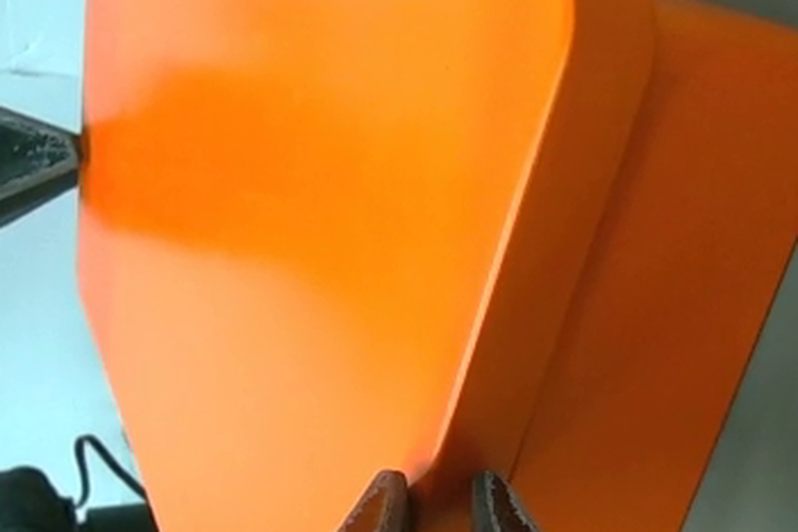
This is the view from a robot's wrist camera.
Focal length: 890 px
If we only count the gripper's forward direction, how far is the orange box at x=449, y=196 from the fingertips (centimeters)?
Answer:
2.9 cm.
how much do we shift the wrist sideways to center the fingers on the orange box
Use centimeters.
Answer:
Right 0.1 cm.
